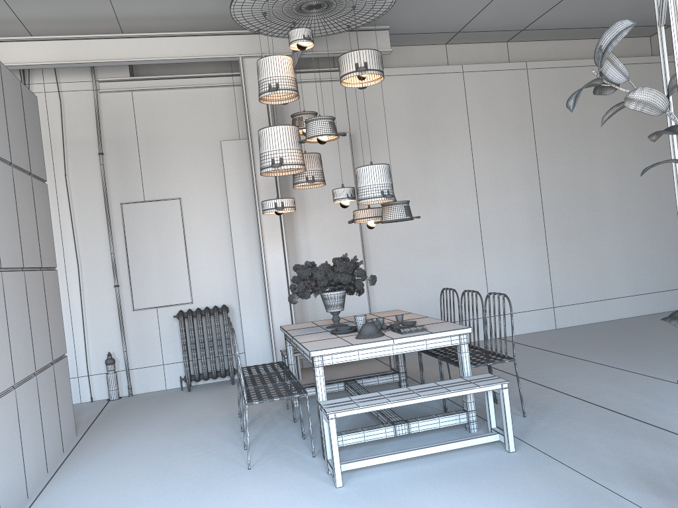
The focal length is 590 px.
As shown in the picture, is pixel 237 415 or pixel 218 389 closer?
pixel 237 415

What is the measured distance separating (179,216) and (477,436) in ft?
15.6

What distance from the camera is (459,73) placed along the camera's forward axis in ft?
26.9

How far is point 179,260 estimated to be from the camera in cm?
734

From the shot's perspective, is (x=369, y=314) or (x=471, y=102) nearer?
(x=369, y=314)

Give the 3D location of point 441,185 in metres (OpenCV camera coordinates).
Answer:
(1.42, -0.95, 8.12)

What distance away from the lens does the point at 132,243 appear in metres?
7.22

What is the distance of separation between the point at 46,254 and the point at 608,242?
24.4 ft

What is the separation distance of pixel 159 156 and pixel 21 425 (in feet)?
13.1

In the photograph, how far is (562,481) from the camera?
3395 mm

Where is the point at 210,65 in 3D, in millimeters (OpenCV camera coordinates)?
(-1729, -2542, 7924)

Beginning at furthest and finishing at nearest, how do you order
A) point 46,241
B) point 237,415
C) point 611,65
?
point 237,415 > point 46,241 > point 611,65

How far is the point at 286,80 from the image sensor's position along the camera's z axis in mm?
4818

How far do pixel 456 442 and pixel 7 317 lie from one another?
127 inches

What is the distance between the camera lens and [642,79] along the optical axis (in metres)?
8.84

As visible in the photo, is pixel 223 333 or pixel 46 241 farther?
pixel 223 333

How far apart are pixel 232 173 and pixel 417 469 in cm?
465

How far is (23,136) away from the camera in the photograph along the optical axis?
497 centimetres

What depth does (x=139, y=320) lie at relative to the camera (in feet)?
23.7

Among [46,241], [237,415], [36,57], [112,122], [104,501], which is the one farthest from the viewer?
[112,122]

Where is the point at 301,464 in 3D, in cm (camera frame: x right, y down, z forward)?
(-26, 149, 414)

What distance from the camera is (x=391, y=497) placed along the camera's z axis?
3.43m

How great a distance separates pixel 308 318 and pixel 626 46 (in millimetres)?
6689
